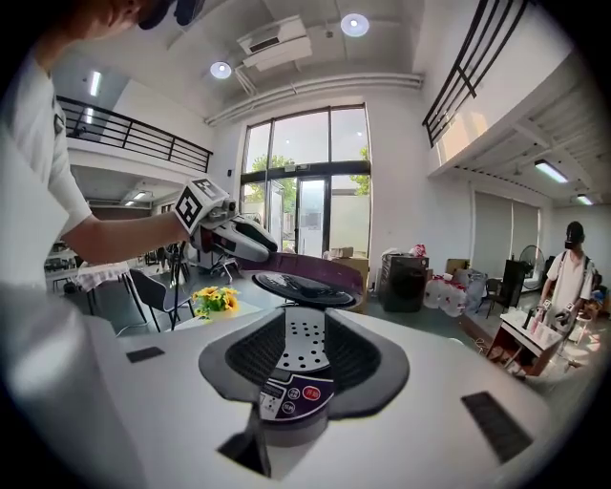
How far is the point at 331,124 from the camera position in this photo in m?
3.105

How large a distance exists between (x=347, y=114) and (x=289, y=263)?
442.4 cm

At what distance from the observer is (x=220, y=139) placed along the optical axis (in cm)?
376.6

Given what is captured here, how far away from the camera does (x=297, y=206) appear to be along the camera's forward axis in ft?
11.349

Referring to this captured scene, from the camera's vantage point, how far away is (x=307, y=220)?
3.421 m

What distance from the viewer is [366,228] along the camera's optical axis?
3.056 metres

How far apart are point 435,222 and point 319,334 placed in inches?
129.76

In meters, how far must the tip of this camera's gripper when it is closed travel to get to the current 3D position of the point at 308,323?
0.338

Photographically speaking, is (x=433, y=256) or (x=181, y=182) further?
(x=181, y=182)

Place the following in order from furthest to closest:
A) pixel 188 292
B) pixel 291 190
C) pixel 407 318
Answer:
pixel 291 190 > pixel 188 292 > pixel 407 318

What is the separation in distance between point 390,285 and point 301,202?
8.516 feet

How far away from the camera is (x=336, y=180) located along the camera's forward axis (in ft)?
10.456

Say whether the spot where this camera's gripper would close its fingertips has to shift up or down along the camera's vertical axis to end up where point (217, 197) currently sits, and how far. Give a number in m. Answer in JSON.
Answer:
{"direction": "up", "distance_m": 0.132}

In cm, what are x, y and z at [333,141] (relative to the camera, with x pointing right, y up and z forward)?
(66.3, 241.7, 312.7)

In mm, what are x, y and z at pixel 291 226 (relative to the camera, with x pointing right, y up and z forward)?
(-392, 350, 3755)

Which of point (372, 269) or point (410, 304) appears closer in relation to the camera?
point (410, 304)

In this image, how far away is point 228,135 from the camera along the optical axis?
3.673 metres

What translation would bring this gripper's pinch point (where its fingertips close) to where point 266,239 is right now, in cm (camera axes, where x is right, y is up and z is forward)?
(-7.0, 5.5, 16.8)

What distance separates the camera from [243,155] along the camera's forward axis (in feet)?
12.624

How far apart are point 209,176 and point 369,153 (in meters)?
4.665

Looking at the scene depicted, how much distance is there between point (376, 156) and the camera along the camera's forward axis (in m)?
2.612

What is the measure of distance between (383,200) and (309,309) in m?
2.893

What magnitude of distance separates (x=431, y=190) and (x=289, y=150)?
11.497 feet

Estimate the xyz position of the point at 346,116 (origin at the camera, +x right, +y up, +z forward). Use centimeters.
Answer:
(101.6, 320.1, 298.4)

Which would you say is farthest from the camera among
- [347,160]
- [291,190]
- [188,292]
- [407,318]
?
[291,190]

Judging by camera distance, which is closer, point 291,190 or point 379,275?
point 379,275

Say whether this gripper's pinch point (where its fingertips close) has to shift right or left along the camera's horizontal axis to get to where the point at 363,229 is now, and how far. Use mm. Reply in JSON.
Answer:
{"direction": "right", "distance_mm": 1261}
